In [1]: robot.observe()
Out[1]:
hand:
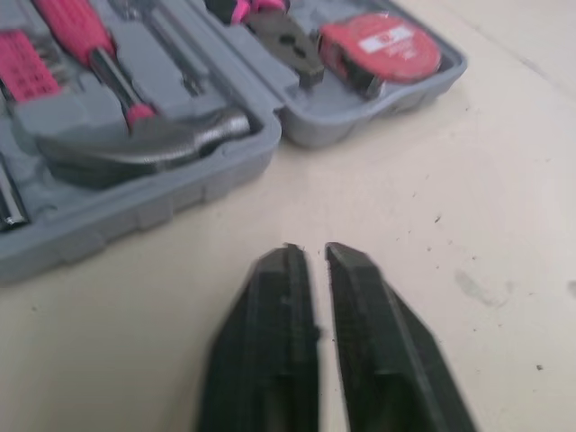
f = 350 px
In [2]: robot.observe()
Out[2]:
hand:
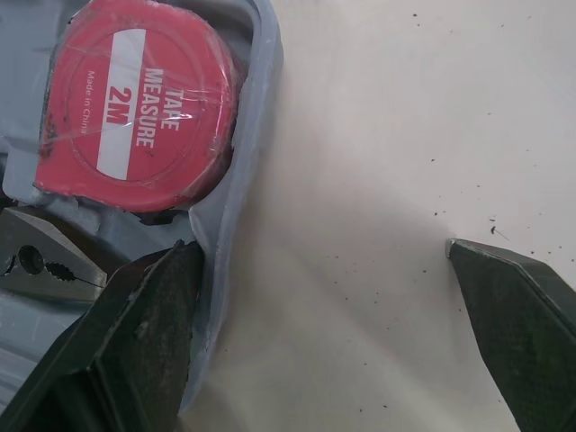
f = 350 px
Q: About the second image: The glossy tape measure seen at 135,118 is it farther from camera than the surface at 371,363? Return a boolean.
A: false
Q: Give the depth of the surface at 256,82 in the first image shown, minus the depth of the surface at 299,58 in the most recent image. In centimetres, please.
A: 4.6 cm
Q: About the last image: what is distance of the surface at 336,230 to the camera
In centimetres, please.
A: approximately 10.6 cm
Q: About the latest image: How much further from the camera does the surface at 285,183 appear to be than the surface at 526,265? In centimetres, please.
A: approximately 3.5 cm
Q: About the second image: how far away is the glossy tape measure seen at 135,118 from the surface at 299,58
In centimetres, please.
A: approximately 5.0 cm
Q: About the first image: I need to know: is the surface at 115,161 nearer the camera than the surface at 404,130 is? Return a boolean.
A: true
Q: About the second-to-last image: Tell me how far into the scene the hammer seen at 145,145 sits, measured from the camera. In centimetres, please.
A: approximately 12.2 cm
